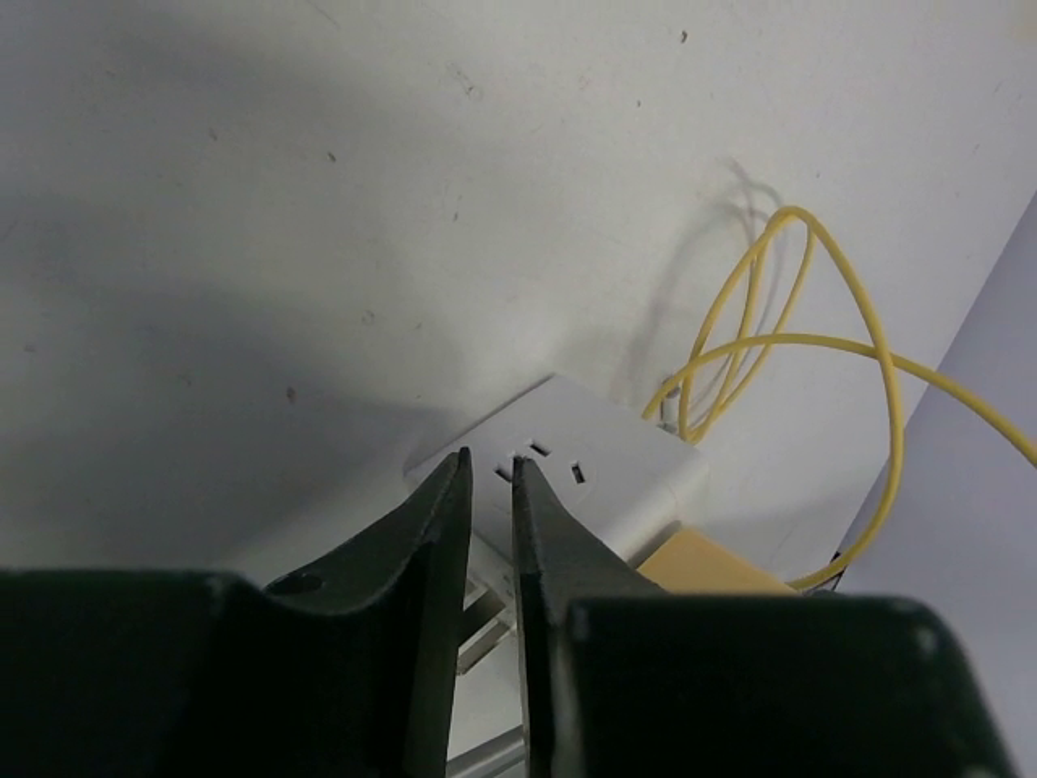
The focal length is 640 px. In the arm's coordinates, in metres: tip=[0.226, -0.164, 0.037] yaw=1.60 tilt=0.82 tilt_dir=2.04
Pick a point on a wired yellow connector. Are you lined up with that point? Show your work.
Wired yellow connector: at (789, 214)
Going straight down, the gripper lands at: (415, 416)
Offset right in the image ≈ 0.182 m
Offset up in the image ≈ 0.020 m
Image right, in the arm's axes = (cos(yaw), sin(yaw)) = (cos(1.60), sin(1.60)) = (-0.029, 1.000)
Image up, in the arm's axes = (-sin(yaw), cos(yaw)) = (-1.000, -0.029)
Move = offset right × image right + offset up × image up = 0.182 × (-0.029, 1.000) + 0.020 × (-1.000, -0.029) = (-0.025, 0.181) m
Goal = tip + move = (0.226, -0.164) + (-0.025, 0.181) = (0.201, 0.017) m
Length of the move = √((-0.025)² + 0.181²) = 0.183 m
Lined up (within 0.02 m)? 0.183 ≥ 0.02, so no
